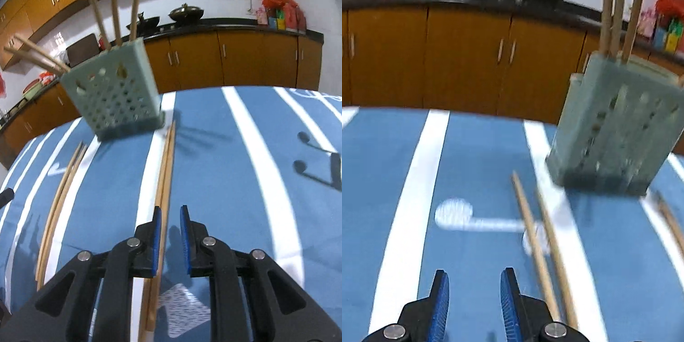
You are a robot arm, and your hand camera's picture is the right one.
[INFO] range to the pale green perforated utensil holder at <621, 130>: 10.4 inches
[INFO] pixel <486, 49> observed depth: 49.8 inches
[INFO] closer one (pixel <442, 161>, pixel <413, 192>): Pixel <413, 192>
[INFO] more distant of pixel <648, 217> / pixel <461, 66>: Pixel <461, 66>
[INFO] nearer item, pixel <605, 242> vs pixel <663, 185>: Pixel <605, 242>
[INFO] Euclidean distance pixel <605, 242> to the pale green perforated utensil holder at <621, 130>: 4.3 inches
